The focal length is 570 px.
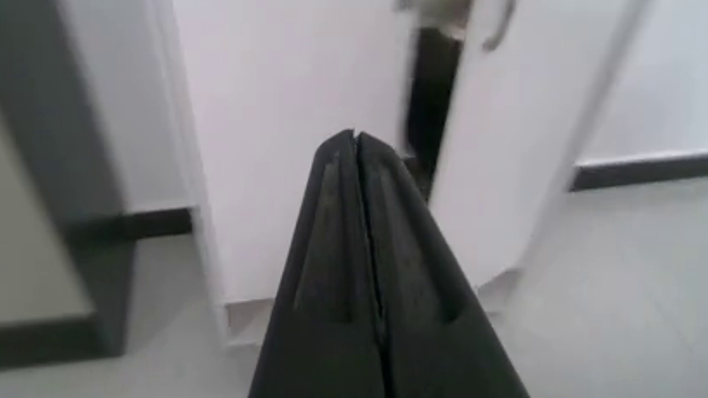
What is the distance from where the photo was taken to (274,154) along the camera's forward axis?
65.8 cm

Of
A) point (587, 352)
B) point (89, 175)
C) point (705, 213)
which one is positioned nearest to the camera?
point (89, 175)

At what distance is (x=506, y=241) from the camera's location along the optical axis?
0.865 m

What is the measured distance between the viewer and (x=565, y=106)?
0.679 m

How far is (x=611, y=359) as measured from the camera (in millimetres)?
1004

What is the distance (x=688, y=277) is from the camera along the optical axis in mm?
1124

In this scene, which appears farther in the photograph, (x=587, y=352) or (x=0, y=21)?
(x=587, y=352)

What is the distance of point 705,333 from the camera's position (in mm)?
1047

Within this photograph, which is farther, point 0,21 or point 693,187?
point 693,187

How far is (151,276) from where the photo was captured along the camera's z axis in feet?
3.422

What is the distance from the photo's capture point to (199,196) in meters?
0.677

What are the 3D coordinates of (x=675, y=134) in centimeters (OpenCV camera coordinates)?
(65.9, -13.5, 122.9)

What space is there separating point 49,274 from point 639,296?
987 mm

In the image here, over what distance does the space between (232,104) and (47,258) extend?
339 millimetres

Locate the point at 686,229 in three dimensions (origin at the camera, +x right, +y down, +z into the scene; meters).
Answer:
(0.664, 0.060, 1.208)

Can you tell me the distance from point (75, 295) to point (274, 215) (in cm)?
30.8

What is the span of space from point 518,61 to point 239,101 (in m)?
0.287

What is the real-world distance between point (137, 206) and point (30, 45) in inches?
18.15

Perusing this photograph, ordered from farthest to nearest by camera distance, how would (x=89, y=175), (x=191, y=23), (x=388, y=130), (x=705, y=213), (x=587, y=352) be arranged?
(x=705, y=213) > (x=587, y=352) > (x=89, y=175) > (x=388, y=130) > (x=191, y=23)

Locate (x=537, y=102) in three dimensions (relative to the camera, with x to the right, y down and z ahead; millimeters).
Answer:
(201, -107, 650)

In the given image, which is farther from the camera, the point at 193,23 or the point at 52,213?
the point at 52,213

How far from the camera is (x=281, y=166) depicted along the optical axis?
675mm

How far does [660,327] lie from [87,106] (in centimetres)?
102.1
